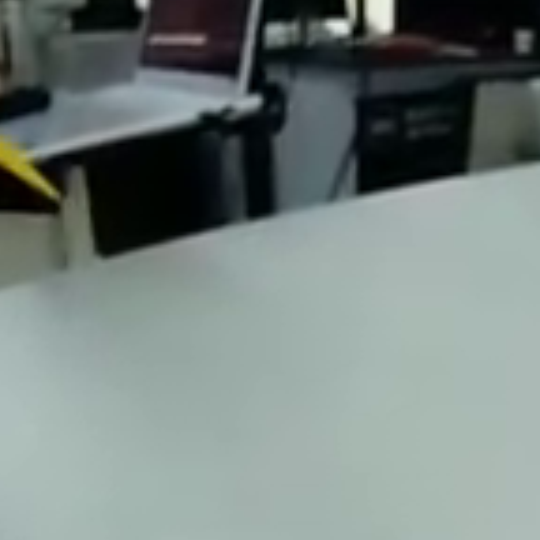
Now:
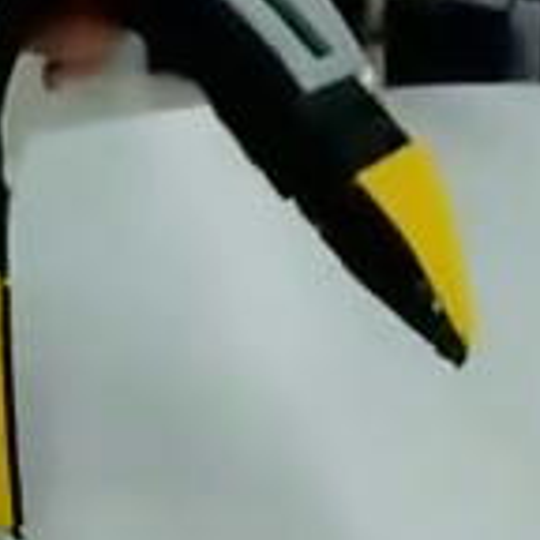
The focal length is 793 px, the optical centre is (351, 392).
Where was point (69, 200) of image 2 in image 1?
out of view
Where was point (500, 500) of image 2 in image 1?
out of view
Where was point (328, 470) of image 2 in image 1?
out of view
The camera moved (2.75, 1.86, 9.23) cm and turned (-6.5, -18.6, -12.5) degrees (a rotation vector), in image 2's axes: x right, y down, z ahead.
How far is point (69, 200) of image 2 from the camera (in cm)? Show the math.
Match in image 1: out of view, so can't triangulate
Depth by eye ≈ 41.8 cm
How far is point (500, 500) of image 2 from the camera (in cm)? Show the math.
Match in image 1: out of view, so can't triangulate
Depth by eye ≈ 23.3 cm
